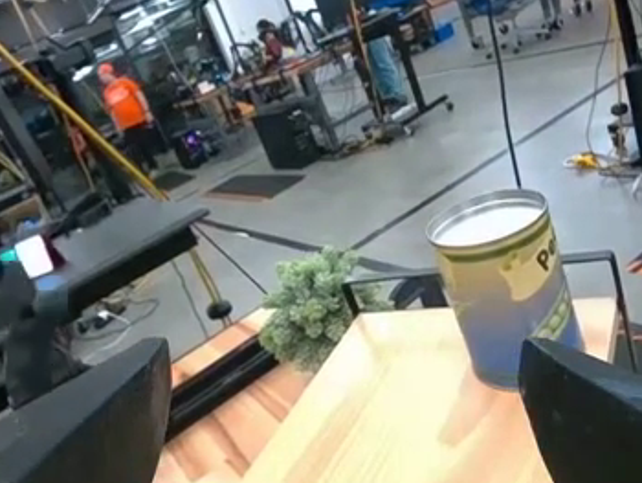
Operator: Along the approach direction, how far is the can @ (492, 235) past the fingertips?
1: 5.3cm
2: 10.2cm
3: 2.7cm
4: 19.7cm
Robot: 4: 19.7cm
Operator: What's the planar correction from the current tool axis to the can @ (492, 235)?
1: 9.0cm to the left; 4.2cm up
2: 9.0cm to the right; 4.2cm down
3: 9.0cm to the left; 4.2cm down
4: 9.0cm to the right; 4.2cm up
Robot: 2: 9.0cm to the right; 4.2cm down
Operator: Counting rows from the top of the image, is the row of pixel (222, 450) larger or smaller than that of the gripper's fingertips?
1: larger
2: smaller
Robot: 1: larger
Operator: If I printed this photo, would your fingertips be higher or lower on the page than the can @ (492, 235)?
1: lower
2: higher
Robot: 1: lower
